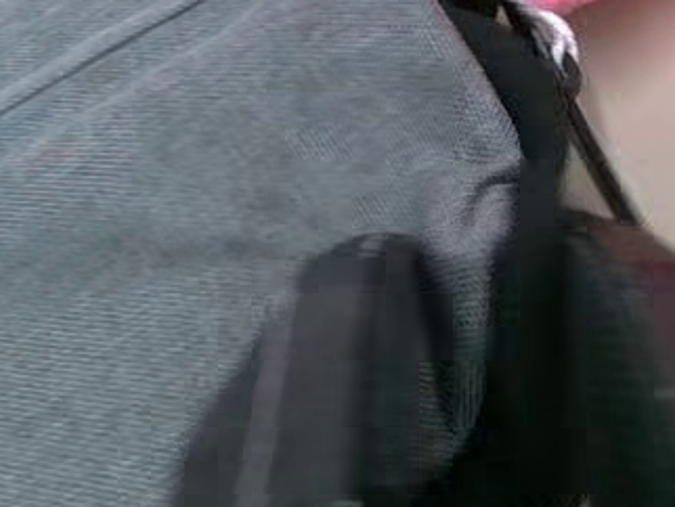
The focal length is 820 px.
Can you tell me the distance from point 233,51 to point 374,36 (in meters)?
0.021

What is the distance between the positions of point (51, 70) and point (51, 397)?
52mm

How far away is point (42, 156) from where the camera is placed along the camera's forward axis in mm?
120

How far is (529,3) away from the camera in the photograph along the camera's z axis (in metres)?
0.106

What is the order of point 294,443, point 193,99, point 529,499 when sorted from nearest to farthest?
point 294,443, point 529,499, point 193,99

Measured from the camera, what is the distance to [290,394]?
0.067m

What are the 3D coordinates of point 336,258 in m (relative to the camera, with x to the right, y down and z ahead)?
(0.000, 0.000, 0.084)

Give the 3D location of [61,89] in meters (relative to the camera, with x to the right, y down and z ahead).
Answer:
(-0.042, -0.025, 0.125)

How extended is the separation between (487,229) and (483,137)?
0.013 m

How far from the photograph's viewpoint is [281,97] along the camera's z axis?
0.361 feet

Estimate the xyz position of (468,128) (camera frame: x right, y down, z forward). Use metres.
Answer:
(0.016, -0.015, 0.098)

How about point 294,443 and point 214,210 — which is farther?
point 214,210

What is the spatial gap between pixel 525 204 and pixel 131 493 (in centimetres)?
5.4

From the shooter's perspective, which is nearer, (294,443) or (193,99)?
(294,443)

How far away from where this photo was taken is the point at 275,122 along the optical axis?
0.109 metres

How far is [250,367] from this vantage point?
7.1cm

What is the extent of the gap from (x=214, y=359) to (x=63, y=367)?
2.2cm

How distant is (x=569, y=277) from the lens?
0.082 m

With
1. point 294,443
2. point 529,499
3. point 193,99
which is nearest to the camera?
point 294,443

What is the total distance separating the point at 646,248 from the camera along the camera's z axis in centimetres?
8.0

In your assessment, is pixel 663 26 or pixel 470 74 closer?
pixel 470 74

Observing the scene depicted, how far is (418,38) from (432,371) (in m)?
0.043

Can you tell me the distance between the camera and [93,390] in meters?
0.104
